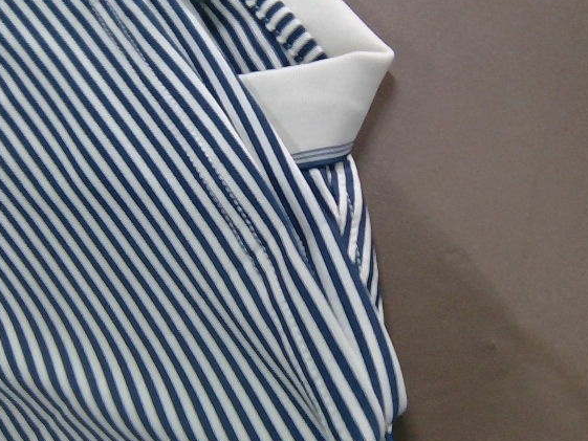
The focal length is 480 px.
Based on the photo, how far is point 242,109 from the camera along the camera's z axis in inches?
7.20

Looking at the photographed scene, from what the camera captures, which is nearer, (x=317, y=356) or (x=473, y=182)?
(x=317, y=356)

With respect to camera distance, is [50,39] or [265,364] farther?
[50,39]

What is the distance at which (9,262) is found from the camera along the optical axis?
199 mm

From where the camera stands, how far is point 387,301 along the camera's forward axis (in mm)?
183

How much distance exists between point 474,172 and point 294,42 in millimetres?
86

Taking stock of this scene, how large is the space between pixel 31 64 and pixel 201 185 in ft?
0.296

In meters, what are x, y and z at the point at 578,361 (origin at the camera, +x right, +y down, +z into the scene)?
(0.102, 0.051, 0.170)

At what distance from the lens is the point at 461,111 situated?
18.5 cm

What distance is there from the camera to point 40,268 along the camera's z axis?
196 millimetres

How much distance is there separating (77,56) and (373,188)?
0.128 metres

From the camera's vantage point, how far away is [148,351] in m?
0.181

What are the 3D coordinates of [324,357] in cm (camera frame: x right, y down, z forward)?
(1.0, 4.5, 15.8)

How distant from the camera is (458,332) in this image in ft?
0.582

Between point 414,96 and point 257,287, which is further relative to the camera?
point 414,96

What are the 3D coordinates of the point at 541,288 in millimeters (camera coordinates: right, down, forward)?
(91, 25, 174)

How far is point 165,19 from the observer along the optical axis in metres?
0.195

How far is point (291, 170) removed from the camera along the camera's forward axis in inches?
6.91

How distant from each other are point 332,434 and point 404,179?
9.5cm

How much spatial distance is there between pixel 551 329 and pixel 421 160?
78mm

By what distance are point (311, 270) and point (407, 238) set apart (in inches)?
1.64
